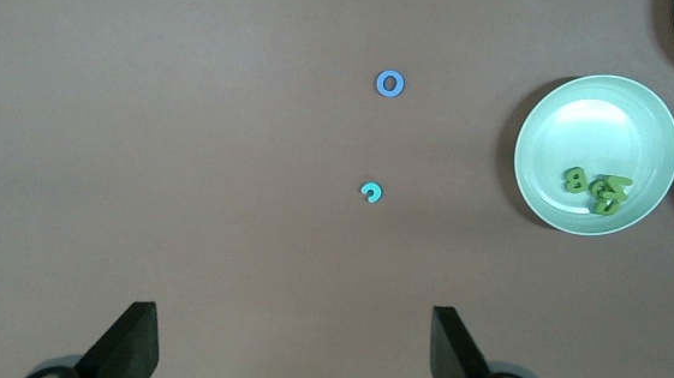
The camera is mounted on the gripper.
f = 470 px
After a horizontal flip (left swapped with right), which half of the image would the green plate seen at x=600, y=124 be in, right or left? left
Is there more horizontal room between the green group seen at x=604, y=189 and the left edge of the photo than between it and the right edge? yes
